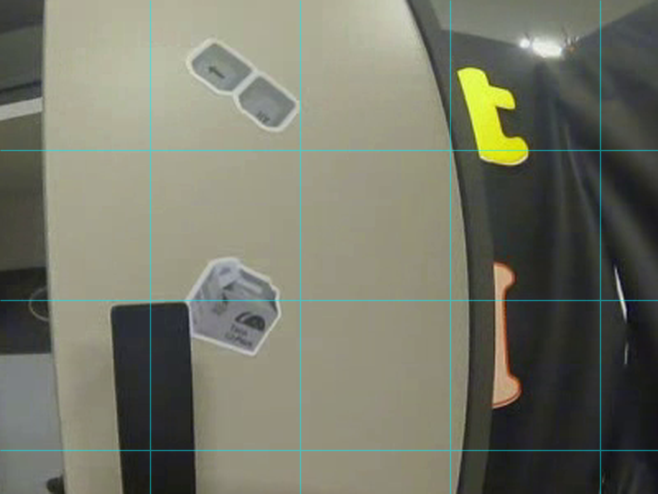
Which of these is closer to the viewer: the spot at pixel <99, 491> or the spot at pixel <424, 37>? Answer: spot at pixel <99, 491>
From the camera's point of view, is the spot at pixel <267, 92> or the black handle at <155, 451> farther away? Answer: spot at pixel <267, 92>
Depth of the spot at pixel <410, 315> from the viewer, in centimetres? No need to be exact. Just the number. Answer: 31
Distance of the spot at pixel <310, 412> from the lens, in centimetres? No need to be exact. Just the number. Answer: 28
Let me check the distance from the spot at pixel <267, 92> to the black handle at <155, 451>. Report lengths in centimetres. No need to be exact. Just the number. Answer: 23
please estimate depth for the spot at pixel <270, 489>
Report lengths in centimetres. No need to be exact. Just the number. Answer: 26
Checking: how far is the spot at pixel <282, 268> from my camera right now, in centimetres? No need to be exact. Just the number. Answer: 28
